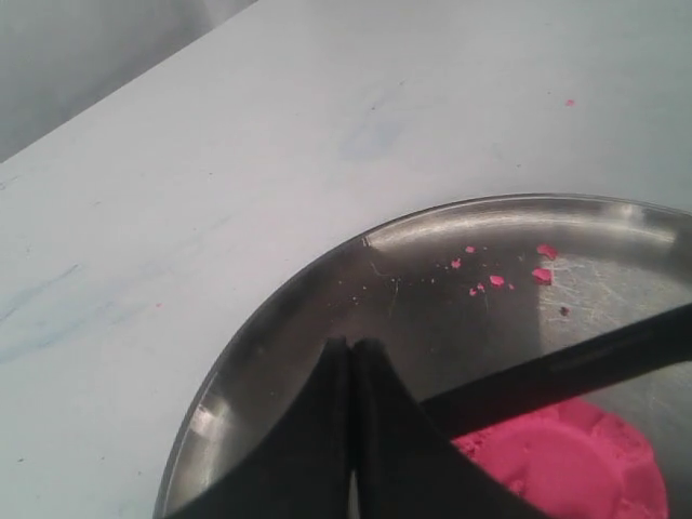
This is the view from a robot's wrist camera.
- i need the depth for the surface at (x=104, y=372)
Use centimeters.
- About 24 cm
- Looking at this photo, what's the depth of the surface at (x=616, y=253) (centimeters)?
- About 23 cm
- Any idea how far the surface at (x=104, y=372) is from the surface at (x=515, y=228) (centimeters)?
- About 20 cm
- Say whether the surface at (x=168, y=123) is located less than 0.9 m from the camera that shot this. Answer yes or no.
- Yes
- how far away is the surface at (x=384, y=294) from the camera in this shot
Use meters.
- About 0.24 m
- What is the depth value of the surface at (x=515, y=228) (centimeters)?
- About 25 cm
